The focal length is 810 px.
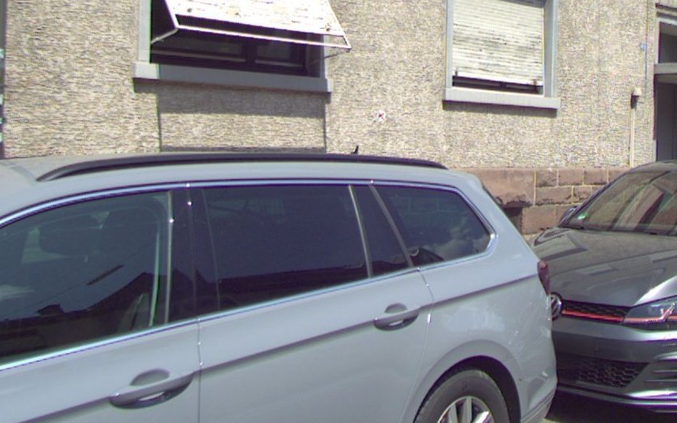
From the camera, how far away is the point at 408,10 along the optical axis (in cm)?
864

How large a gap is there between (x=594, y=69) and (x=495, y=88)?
2062 mm

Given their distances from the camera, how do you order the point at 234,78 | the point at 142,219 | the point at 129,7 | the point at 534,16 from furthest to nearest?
the point at 534,16, the point at 234,78, the point at 129,7, the point at 142,219

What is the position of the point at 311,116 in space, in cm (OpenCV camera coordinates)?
(-26, -91, 801)

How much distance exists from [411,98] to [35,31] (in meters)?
4.00

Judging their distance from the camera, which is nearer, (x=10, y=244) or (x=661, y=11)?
(x=10, y=244)

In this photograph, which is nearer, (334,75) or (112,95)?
(112,95)

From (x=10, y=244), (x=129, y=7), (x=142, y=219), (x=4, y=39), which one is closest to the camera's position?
(x=142, y=219)

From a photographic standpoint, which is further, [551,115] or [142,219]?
[551,115]

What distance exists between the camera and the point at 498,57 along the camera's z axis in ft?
32.0

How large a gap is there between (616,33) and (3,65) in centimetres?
812

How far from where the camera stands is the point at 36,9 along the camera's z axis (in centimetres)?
632

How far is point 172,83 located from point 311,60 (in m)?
1.61

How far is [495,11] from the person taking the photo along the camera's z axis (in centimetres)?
963

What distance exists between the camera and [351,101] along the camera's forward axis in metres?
8.29

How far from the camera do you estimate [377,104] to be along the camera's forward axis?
8502mm

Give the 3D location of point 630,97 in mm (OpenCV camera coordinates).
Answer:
(4140, -1545, 11263)

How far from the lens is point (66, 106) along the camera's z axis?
6571 mm

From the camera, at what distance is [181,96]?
715 cm

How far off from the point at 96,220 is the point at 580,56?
30.5 ft

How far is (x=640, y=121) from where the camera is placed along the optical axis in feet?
37.7

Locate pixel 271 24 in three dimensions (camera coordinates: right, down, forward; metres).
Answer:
(-0.60, -1.61, 7.14)

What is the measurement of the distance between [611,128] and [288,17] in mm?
5681
